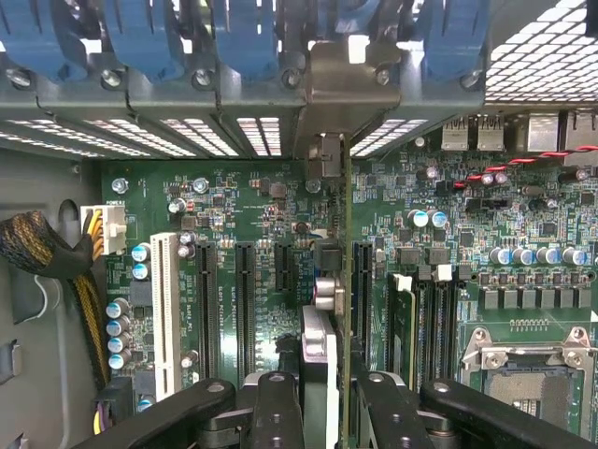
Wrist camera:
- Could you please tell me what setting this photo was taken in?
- It shows the inside of an open computer case with a green circuit board.
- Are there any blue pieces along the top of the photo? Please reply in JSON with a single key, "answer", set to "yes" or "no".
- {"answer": "yes"}
- The motherboard seen at (244, 200) closer than pixel (445, 16)?
- No.
- From where this photo was taken, how far away is pixel (78, 421), in cm?
- The range from the camera to pixel (78, 421) is 18.1 cm.
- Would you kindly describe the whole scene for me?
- A black gripper reaches into an open computer case, around a thin upright card seen edge-on above a green motherboard. The board has several long slots, including a white one on the left, and a processor socket at the lower right. Metal slot covers with blue latches run along the top, and a bundle of black and yellow cables sits on the left.
- What is the direct line distance between the motherboard seen at (244, 200) and pixel (216, 15), in cm?
- distance from the motherboard seen at (244, 200) to pixel (216, 15) is roughly 12.7 cm
